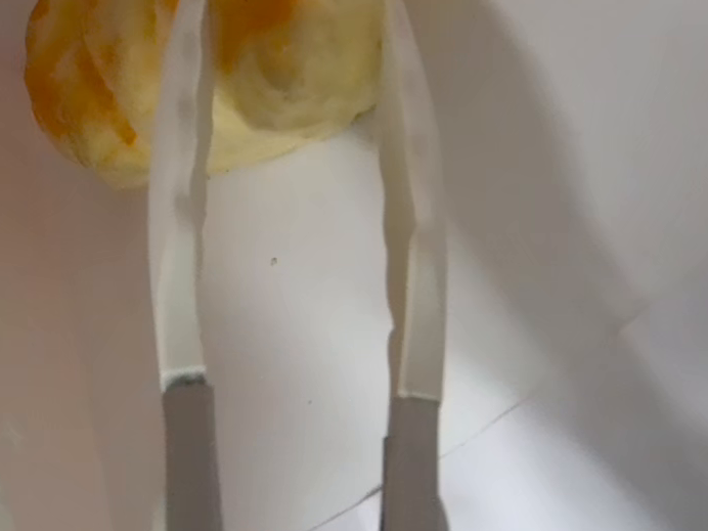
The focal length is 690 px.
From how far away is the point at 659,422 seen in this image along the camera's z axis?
0.470 feet

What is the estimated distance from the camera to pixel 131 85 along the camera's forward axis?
166 mm

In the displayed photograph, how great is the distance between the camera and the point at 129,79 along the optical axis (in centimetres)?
16.6

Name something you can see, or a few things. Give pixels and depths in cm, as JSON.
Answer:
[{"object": "fake bread bun", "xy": [95, 53], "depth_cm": 17.1}]

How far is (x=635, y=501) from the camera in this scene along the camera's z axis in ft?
0.469

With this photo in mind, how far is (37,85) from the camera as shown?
7.06 inches

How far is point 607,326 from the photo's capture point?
151 millimetres

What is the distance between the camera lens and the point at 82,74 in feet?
0.571

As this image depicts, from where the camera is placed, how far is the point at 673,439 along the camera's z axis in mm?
142
